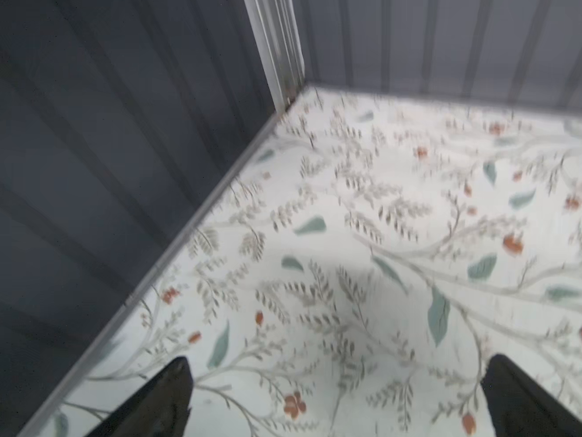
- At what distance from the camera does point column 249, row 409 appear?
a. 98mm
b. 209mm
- b.
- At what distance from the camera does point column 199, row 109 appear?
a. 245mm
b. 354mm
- b.
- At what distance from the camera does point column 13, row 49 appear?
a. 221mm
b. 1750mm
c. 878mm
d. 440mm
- a.
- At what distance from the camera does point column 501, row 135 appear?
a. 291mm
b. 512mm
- a.
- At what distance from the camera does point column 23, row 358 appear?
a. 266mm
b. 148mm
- a.
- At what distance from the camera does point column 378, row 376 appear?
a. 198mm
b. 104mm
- a.
